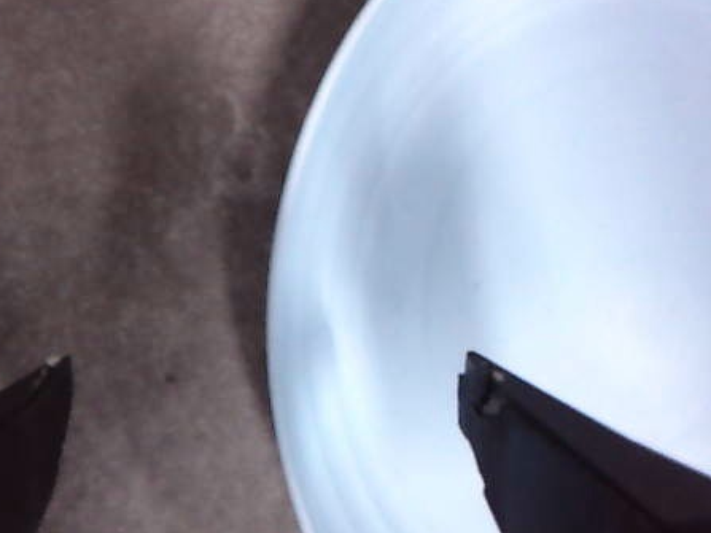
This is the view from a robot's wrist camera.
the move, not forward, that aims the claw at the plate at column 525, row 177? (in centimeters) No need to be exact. right: 6 cm / up: 3 cm
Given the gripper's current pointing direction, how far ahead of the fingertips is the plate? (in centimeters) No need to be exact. 4 cm
